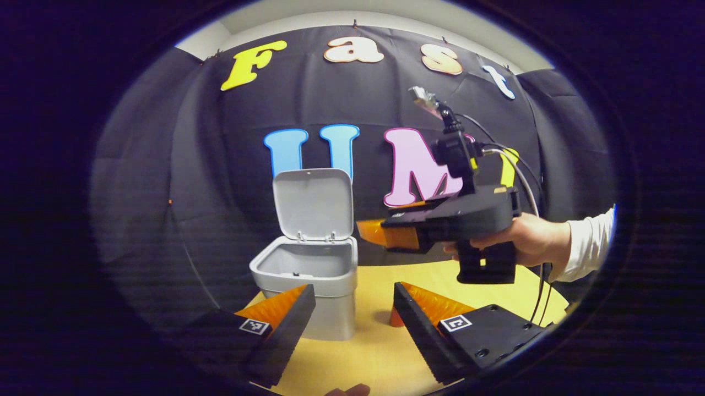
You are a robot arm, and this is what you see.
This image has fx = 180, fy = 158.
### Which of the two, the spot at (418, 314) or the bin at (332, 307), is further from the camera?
The bin at (332, 307).

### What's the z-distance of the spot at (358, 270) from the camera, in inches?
About 27.7 in.

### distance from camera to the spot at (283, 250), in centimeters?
About 44.3 cm.

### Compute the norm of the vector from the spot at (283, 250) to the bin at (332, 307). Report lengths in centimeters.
About 23.5 cm.

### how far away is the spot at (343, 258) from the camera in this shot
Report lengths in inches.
About 18.3 in.

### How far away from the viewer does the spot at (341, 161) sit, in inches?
About 22.3 in.

